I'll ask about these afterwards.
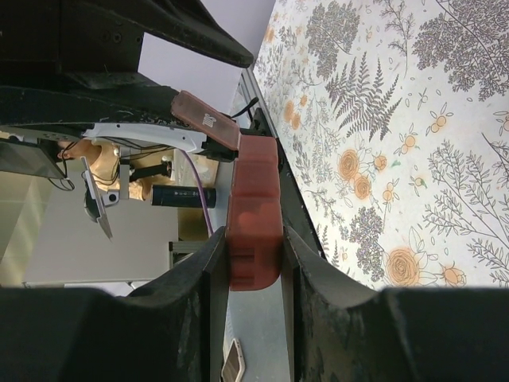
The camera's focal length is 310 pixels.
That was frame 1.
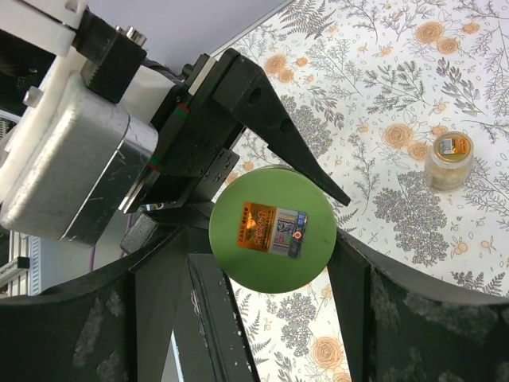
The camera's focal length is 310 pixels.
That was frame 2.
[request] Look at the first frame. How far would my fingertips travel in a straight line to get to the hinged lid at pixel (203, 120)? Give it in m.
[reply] About 0.067 metres
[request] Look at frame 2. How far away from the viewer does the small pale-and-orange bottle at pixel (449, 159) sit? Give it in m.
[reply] About 0.338 metres
